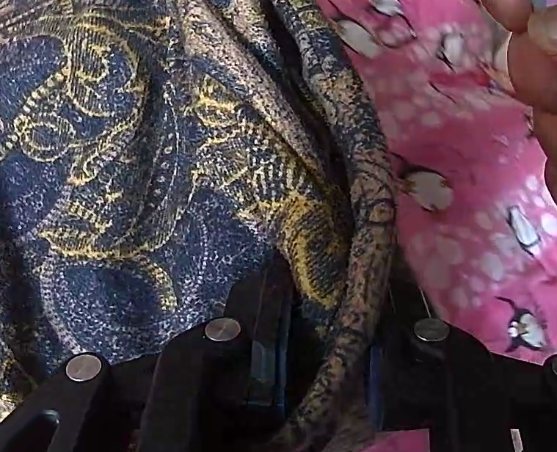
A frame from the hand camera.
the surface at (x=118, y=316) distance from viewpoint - 11.6 cm
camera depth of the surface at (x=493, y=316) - 28.6 cm
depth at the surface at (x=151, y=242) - 12.2 cm
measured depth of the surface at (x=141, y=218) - 12.3 cm
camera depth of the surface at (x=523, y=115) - 38.8 cm
